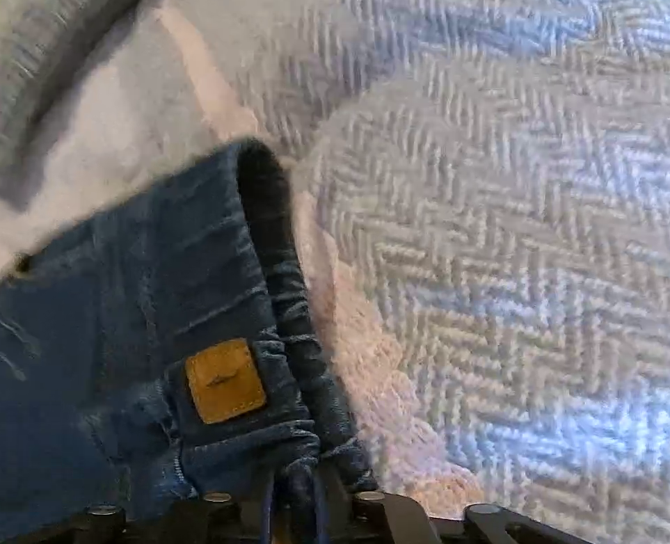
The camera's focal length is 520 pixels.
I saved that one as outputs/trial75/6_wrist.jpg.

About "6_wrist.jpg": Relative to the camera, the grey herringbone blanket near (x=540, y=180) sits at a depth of 16 cm.
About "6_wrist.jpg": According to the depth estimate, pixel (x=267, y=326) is 17 cm from the camera.
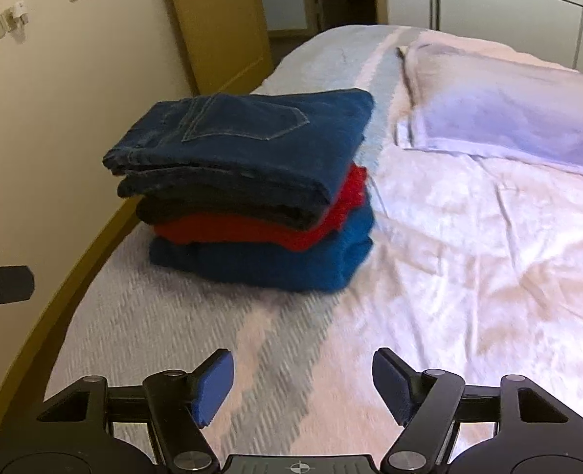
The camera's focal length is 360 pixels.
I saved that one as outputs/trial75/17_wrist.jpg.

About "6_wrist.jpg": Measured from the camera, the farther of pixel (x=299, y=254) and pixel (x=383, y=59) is pixel (x=383, y=59).
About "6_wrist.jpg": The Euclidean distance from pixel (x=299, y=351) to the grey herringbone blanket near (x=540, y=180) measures 10 cm.
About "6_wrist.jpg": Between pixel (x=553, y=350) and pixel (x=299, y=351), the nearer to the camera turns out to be pixel (x=553, y=350).
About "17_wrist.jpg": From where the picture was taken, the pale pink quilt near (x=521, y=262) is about 47 cm away.
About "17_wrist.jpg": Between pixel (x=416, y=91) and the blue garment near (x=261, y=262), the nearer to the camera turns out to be the blue garment near (x=261, y=262).
